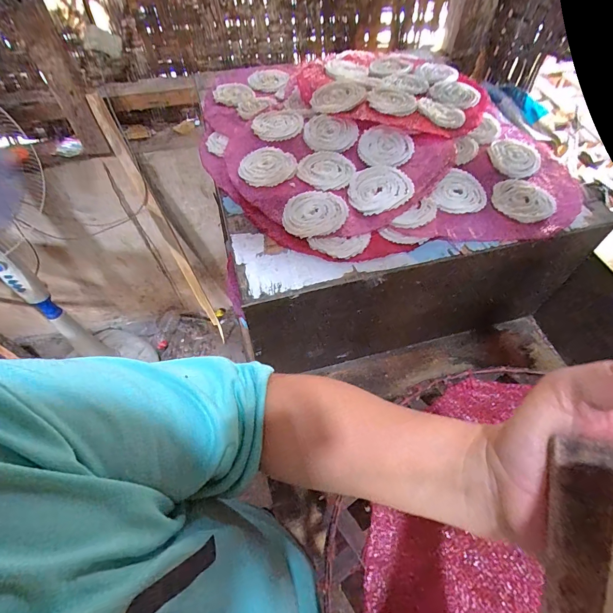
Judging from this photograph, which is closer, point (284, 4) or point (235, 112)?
point (235, 112)

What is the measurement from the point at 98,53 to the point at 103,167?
9.95 inches

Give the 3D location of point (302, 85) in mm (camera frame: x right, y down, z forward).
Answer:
(-6, -384, 615)

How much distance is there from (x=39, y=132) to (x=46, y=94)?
0.137 meters

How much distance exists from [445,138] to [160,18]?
72.5 cm

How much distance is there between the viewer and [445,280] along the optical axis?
481mm

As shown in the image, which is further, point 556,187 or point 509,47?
point 509,47

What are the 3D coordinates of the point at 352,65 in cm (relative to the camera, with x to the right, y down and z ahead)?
(8.9, -46.4, 68.3)

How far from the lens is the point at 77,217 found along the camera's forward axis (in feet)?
3.374

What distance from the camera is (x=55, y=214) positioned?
1005 millimetres

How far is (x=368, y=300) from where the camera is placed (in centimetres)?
46.9

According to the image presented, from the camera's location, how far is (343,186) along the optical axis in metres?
0.498

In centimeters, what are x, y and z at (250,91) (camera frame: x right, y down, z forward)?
(-10.3, -39.4, 64.8)

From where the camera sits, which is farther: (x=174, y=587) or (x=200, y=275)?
(x=200, y=275)

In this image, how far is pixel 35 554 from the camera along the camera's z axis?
0.469 feet

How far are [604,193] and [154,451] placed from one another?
91.7 cm

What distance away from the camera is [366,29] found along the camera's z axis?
89.9 cm

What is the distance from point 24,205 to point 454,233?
3.628 feet

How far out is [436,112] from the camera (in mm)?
560

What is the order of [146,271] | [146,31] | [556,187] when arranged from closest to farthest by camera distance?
[556,187], [146,31], [146,271]

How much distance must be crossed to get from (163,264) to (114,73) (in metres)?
0.592

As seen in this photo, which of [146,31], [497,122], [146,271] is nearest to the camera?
[497,122]

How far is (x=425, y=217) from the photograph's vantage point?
0.468 m
